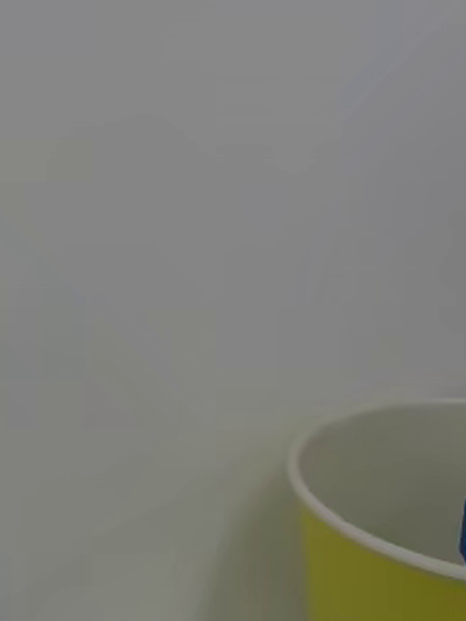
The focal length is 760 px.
- Please report the distance between the lens and the spot at pixel (441, 316). (in cm)
- 47.9 cm
- what is distance of the spot at pixel (186, 128) to the camera
(in cm)
- 41.7 cm
- How far off is the spot at pixel (437, 527) from whoever took this picture in cm?
- 48.2 cm
- Where along the depth axis is the spot at pixel (420, 451), counting from the camera in cm?
- 48.0 cm
- distance from camera to the spot at pixel (327, 329) in cm?
- 46.3 cm
- Could you work out the distance between the spot at pixel (209, 68) and the spot at pixel (436, 534) in cm?
- 31.3 cm
- Okay, how far behind the spot at pixel (209, 68) does the spot at pixel (436, 534) sit in cm?
- 6.9 cm
